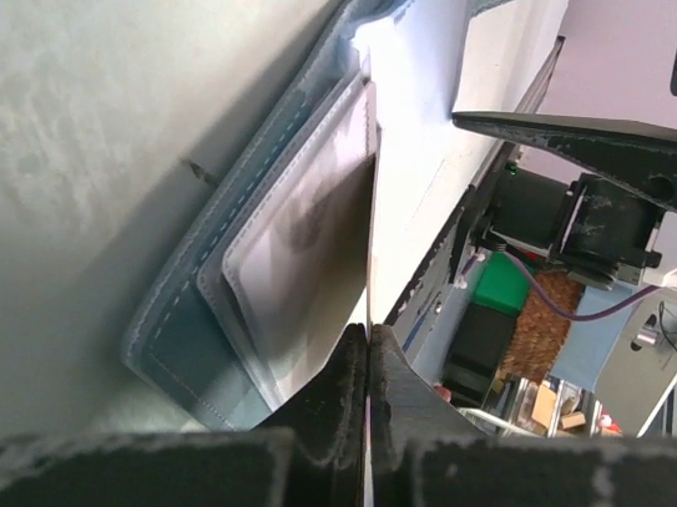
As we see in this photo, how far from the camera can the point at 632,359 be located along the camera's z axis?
3.359ft

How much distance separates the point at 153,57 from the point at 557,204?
0.43m

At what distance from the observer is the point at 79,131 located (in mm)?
69

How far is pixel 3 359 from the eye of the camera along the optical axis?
0.07 meters

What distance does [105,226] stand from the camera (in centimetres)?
7.9

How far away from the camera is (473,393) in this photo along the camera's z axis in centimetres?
85.2

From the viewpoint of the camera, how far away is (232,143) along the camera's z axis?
10.0 centimetres

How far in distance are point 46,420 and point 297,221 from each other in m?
0.06

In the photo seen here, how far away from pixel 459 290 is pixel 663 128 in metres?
0.46

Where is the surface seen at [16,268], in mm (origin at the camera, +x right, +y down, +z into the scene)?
(-39, 2, 68)

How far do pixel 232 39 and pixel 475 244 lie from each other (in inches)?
17.01

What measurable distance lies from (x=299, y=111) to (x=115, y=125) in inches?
1.66

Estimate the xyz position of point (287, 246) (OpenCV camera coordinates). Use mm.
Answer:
(-11, -2, 116)

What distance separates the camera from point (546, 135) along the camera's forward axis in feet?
0.56

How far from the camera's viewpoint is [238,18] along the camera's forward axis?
8.8cm

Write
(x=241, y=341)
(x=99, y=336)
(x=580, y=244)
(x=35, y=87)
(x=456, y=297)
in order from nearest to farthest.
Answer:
1. (x=35, y=87)
2. (x=99, y=336)
3. (x=241, y=341)
4. (x=580, y=244)
5. (x=456, y=297)

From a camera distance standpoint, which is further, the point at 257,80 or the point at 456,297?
the point at 456,297

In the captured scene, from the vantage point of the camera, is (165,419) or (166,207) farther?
(165,419)

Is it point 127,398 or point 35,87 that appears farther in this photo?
point 127,398

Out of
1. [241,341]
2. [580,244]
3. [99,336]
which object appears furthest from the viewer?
[580,244]

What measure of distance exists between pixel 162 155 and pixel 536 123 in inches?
5.17

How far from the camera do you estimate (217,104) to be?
9.2cm

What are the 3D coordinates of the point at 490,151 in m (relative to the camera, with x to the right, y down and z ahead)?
(0.128, -0.086, 0.445)
